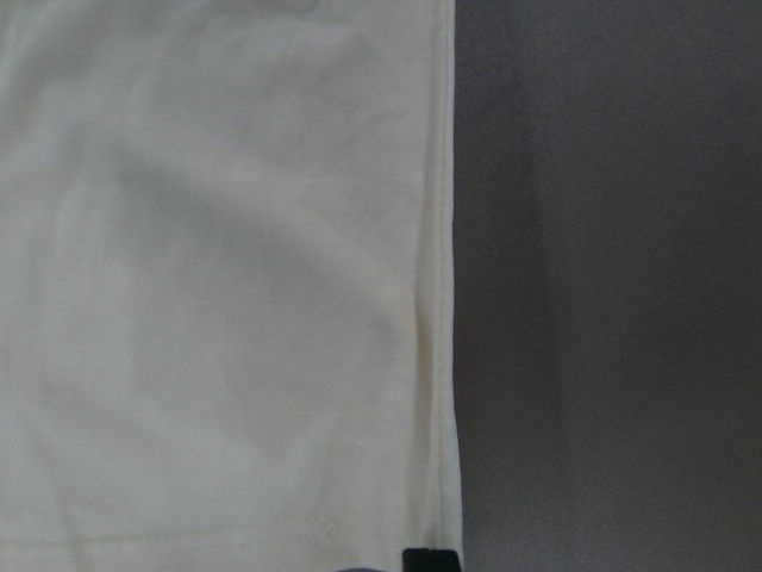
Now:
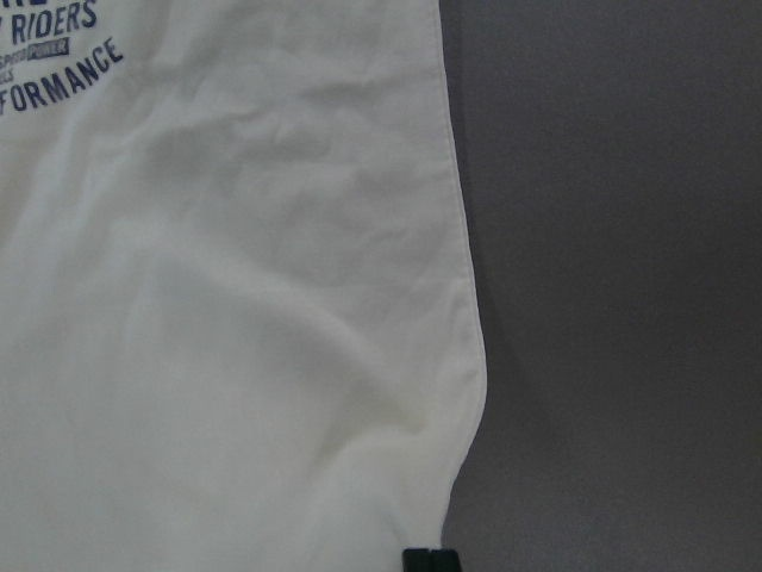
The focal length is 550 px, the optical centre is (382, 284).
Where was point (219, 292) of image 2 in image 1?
[175, 180]
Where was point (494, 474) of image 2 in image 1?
[500, 413]
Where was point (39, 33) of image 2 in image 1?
out of view
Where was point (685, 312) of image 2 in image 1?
[736, 226]
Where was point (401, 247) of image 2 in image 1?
[403, 132]
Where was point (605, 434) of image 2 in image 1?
[633, 368]
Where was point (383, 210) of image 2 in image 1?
[383, 84]
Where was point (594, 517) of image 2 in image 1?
[614, 466]
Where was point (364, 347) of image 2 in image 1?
[352, 254]
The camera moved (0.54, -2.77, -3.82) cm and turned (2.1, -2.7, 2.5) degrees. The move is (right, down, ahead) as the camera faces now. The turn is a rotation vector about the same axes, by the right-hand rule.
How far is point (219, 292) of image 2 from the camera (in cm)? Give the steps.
Same point in image 1: (175, 180)
Lens distortion: small
Corrected for the turn = (175, 180) rotated by (-2.1, 2.7, -2.5) degrees = (201, 211)
Disparity in y = 211 - 292 = -81 px
Pixels from centre = 211 - 284 = -73 px
Depth = (focal length × move down - pixels from centre × move ahead) / disparity = (550 × (-2.77) - (-73) × (-3.82)) / (-81) = (-1523.5 - 278.86) / (-81) = -1802.36 / (-81) = 22.3 cm
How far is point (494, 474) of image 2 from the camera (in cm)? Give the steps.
Same point in image 1: (500, 413)
Lens distortion: small
Corrected for the turn = (500, 413) rotated by (-2.1, 2.7, -2.5) degrees = (535, 430)
Disparity in y = 430 - 474 = -44 px
Pixels from centre = 430 - 284 = 146 px
Depth = (focal length × move down - pixels from centre × move ahead) / disparity = (550 × (-2.77) - 146 × (-3.82)) / (-44) = (-1523.5 - (-557.72)) / (-44) = -965.78 / (-44) = 21.9 cm
